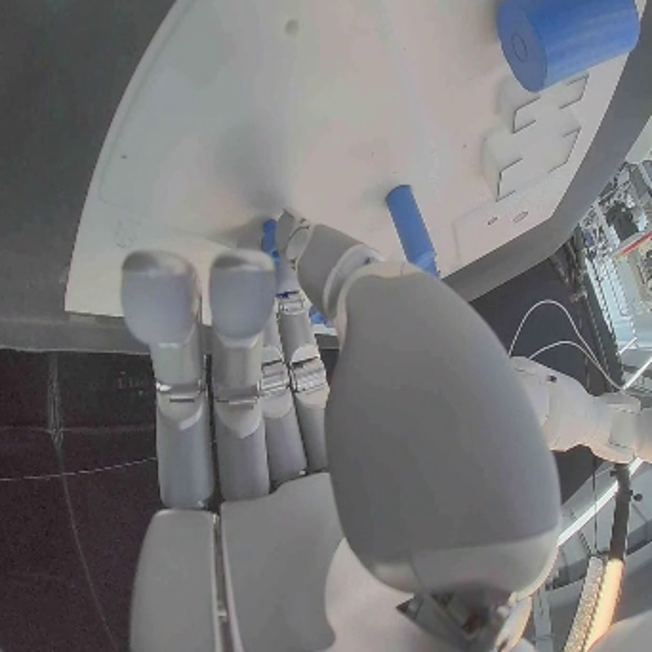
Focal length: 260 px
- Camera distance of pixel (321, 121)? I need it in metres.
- 0.095 metres
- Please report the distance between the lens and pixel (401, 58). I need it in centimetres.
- 7.8 centimetres
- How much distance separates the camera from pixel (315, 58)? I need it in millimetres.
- 72 millimetres
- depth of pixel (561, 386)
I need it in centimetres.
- 30.8 centimetres
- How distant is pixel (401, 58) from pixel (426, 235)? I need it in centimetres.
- 7.5 centimetres
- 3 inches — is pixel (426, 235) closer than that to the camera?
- no
